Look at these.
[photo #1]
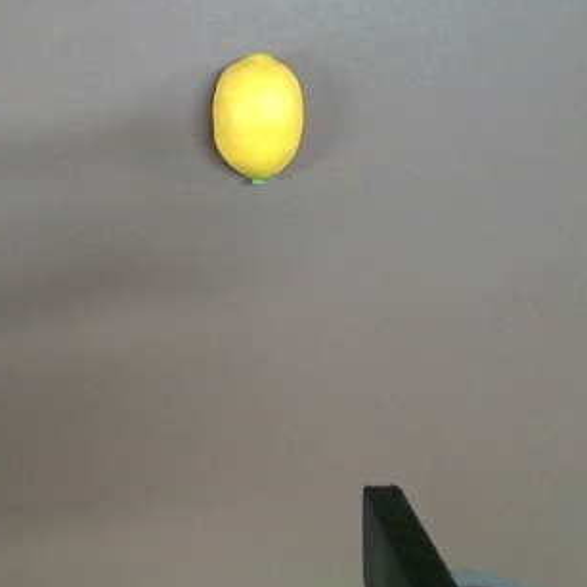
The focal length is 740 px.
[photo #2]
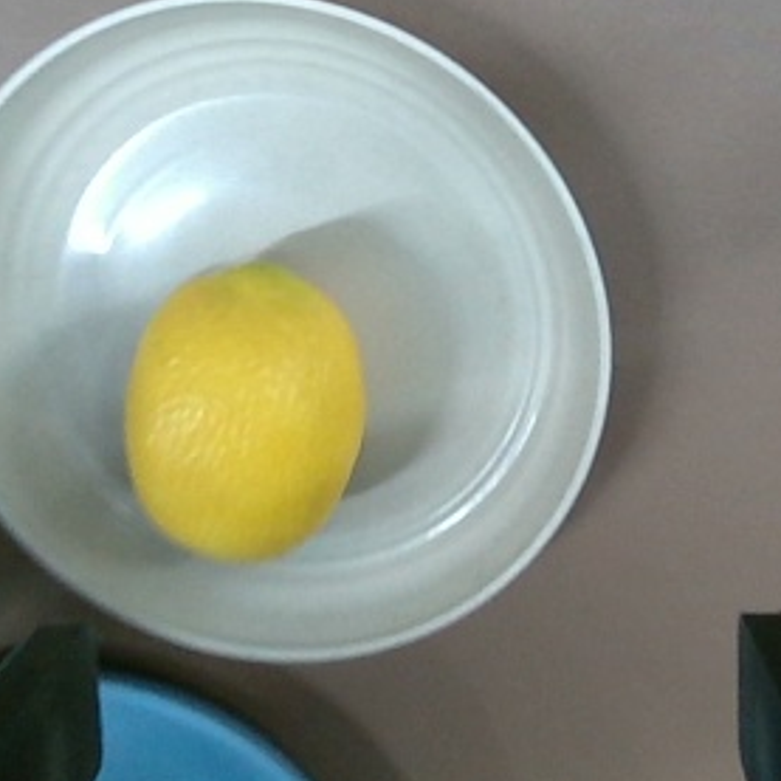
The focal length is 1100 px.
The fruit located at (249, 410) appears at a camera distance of 26.9 centimeters.
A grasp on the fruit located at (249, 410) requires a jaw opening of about 6.1 centimeters.
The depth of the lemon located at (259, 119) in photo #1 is 48.6 centimeters.
